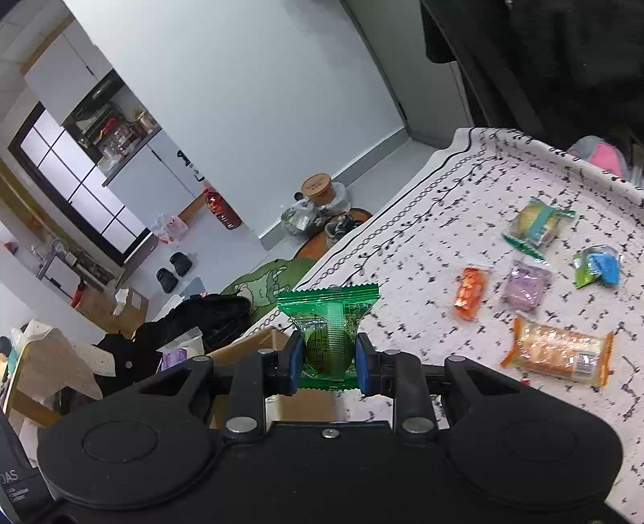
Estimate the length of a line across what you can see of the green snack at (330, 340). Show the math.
True size ~ 4.8 cm
Endpoints: (327, 288), (334, 389)
Apparent size = sqrt((334 - 327)**2 + (389 - 288)**2) = 101 px
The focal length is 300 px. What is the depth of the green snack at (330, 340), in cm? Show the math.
Distance from the camera = focal length * true size / apparent size = 300 * 4.8 / 101 = 14.3 cm
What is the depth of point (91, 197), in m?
2.163
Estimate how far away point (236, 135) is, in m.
1.097
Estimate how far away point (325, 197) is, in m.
1.210
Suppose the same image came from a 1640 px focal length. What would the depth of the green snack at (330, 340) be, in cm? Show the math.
Distance from the camera = focal length * true size / apparent size = 1640 * 4.8 / 101 = 77.9 cm
